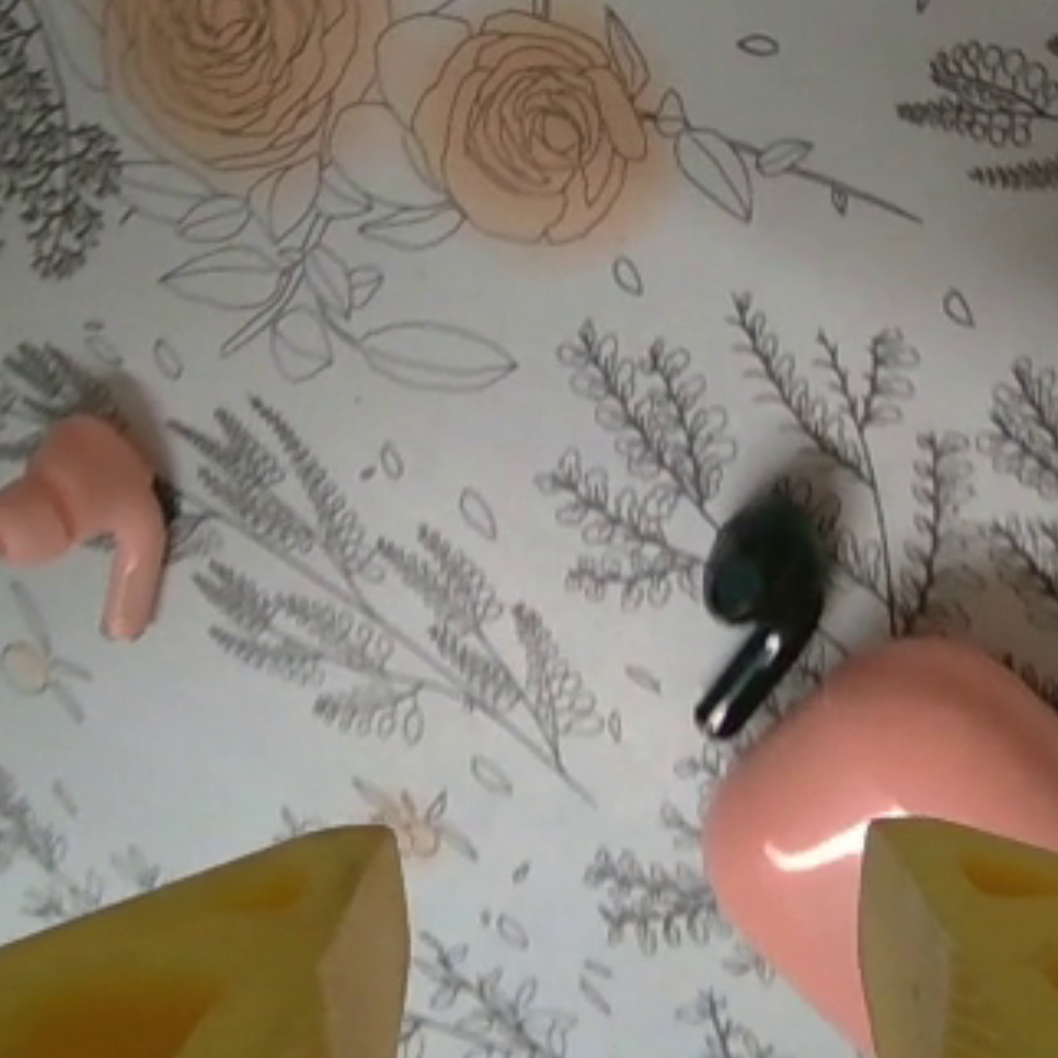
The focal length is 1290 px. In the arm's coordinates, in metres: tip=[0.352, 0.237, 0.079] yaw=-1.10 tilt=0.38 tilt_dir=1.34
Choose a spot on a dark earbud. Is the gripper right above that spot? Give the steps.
Dark earbud: pixel (763, 573)
Where the gripper would land: (761, 630)
Error right in the image ≈ 0.001 m
Error up in the image ≈ 0.006 m
Image right, in the arm's axes = (cos(yaw), sin(yaw)) = (cos(-1.10), sin(-1.10)) = (0.454, -0.891)
Image up, in the arm's axes = (-sin(yaw), cos(yaw)) = (0.891, 0.454)
Move = error right × image right + error up × image up = 0.001 × (0.454, -0.891) + 0.006 × (0.891, 0.454) = (0.006, 0.002) m
Target = tip + move = (0.352, 0.237) + (0.006, 0.002) = (0.358, 0.239) m
Length of the move = √(0.006² + 0.002²) = 0.006 m
Lined up (within 0.02 m)? 0.006 < 0.02, so yes
